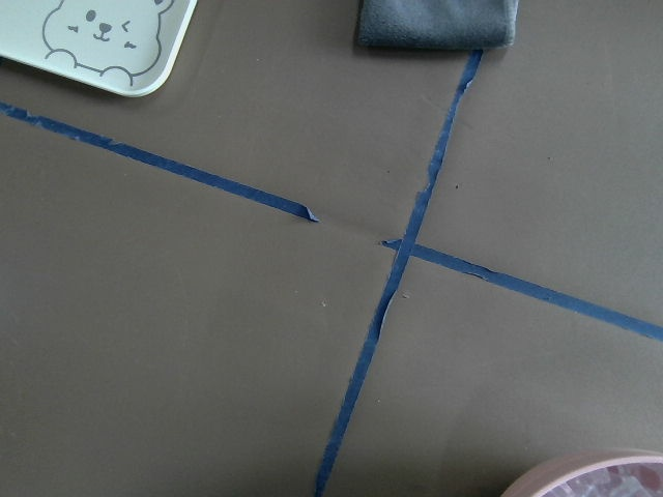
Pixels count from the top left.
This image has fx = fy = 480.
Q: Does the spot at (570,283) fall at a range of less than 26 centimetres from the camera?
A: No
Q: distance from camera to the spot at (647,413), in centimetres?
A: Roughly 35.3 centimetres.
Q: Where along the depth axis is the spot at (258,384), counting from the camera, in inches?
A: Estimated at 15.0 inches.
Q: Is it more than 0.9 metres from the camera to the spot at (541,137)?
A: No
